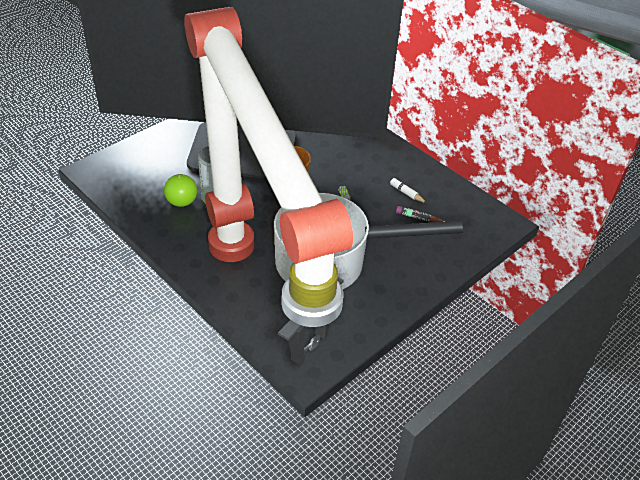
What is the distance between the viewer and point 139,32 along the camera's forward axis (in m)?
1.45

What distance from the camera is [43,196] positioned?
2502 millimetres

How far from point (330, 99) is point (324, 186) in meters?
0.18

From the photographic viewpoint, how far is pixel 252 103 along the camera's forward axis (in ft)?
3.35

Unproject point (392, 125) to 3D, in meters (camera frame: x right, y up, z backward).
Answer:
(0.212, 0.335, -2.205)

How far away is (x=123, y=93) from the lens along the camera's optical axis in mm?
1556

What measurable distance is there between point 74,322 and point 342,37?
1.21 m

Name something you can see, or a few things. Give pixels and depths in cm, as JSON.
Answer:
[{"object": "marker", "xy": [417, 214], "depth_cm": 150.3}]

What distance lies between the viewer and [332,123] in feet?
5.12

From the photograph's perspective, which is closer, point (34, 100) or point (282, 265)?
point (282, 265)

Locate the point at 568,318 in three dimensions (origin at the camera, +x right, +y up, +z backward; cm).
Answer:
(39.3, -12.4, -119.2)

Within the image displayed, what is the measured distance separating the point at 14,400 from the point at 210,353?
1.698 ft

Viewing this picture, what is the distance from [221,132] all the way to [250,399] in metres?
0.96

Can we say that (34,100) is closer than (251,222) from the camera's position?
No

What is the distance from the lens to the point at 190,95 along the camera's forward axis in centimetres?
154.3

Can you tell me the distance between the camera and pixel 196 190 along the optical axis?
149.2 centimetres

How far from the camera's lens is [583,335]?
135.9 centimetres

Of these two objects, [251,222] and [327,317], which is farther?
[251,222]
